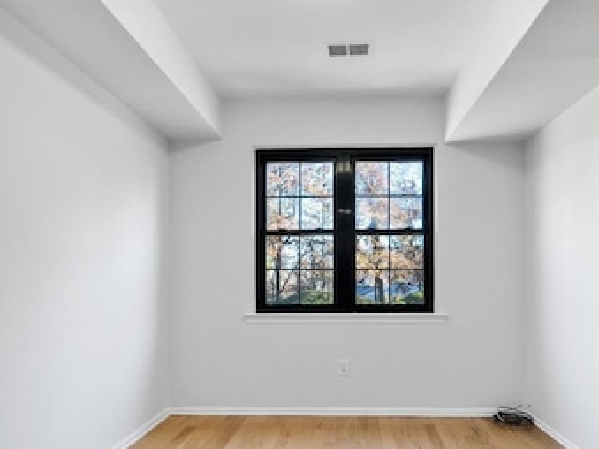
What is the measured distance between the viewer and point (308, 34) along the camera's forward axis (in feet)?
10.2

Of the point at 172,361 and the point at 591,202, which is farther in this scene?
the point at 172,361

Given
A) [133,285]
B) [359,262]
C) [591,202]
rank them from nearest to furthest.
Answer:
[591,202] < [133,285] < [359,262]

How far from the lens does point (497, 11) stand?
8.71ft

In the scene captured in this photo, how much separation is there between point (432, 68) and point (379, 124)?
729mm

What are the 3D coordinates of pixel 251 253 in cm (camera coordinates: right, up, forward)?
(-36, -23, 421)

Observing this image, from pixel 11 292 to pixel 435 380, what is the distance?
290cm

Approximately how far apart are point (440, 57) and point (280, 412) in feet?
9.09

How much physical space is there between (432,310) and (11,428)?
2.87m

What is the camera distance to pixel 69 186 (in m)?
2.79

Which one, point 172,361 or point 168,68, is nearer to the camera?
point 168,68

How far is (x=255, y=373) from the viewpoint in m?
4.10

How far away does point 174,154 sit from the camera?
14.2ft

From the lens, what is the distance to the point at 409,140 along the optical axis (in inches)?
163

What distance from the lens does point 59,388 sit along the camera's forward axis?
2631 mm

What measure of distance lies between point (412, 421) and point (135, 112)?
2.87 meters

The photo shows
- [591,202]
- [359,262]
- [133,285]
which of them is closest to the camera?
[591,202]

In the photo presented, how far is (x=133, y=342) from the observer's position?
11.6ft

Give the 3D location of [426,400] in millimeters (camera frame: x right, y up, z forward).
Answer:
(972, -1338, 3931)

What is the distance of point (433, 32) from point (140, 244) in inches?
90.3

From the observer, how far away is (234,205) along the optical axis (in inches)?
167

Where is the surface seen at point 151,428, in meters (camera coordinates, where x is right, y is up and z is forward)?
(-1.02, -1.42, 3.74)

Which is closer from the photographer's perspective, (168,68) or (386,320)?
(168,68)
